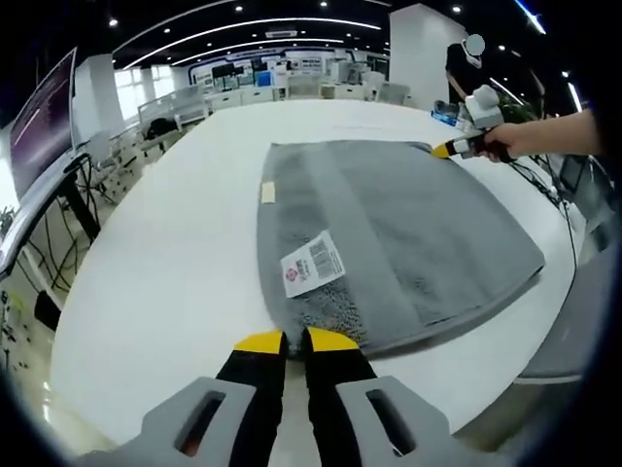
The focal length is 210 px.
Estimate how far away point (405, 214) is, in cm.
19.3
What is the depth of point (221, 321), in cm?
13.0
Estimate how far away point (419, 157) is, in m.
0.307
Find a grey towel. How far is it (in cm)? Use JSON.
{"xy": [434, 253], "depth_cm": 15.6}
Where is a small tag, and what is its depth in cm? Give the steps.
Position in the image: (314, 265)
Edges: (283, 277), (336, 252)
Span in the image = √((336 − 283)² + (277 − 252)²) = 59 px
Actual span ≈ 4.5 cm
Distance = focal length × actual span / span in the image = 210 × 4.5 / 59 = 16.0 cm
